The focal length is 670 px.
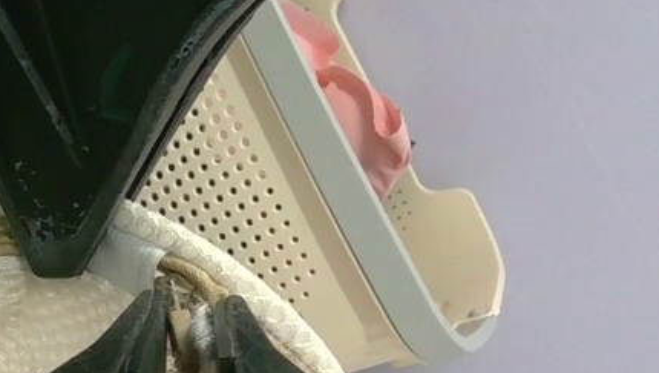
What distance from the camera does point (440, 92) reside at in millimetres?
617

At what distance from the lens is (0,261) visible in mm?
155

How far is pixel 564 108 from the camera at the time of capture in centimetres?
58.7

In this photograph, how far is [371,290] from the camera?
35.8cm

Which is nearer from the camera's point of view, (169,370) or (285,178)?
(169,370)

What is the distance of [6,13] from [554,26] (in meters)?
0.533

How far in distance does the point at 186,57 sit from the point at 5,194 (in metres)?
0.058

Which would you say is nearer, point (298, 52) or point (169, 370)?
point (169, 370)

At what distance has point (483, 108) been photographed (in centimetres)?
60.7

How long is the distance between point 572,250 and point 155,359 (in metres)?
0.532

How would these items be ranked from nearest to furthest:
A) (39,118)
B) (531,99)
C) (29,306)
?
1. (39,118)
2. (29,306)
3. (531,99)

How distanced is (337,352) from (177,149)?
152mm

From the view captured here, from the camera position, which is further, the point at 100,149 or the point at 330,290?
the point at 330,290

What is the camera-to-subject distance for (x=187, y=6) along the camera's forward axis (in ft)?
0.374

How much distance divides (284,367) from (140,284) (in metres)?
0.066

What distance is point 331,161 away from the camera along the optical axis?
35.4cm

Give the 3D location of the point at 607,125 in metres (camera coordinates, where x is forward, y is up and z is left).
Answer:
(0.579, 0.048, -0.218)

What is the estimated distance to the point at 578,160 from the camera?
1.926 feet

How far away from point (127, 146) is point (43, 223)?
1.25 inches

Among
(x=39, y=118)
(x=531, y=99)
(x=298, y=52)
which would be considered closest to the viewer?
(x=39, y=118)

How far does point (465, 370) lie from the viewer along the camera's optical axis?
24.79 inches

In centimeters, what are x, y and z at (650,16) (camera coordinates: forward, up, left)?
(56.4, 12.9, -24.1)

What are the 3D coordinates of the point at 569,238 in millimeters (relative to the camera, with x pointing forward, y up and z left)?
(594, -45, -196)
